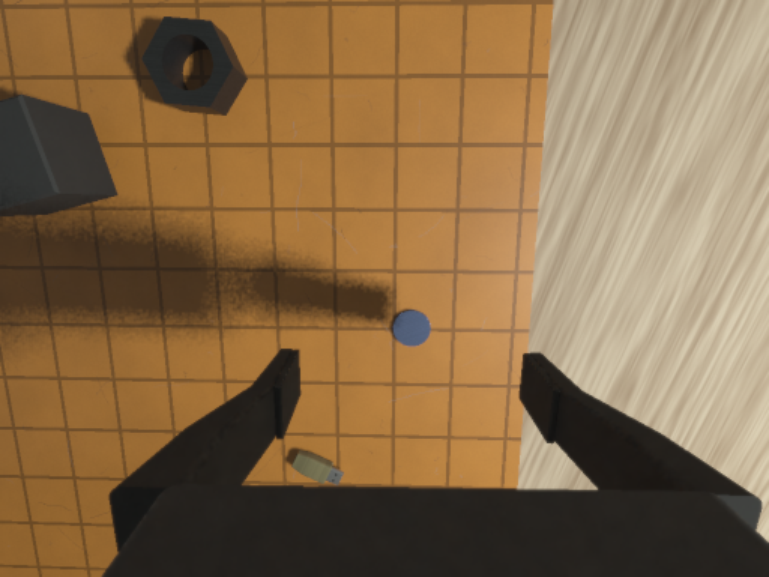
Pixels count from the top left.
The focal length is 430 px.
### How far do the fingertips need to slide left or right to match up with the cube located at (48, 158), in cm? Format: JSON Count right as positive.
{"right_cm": -13.6}

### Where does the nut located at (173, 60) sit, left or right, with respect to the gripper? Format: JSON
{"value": "left"}

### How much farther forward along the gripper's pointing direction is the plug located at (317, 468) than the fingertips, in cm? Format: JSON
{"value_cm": 5.5}

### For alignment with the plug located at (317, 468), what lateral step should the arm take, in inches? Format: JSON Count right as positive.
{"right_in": -1.7}

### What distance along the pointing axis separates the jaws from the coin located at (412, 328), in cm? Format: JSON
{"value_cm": 6.1}

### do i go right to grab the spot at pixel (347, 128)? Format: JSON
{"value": false}

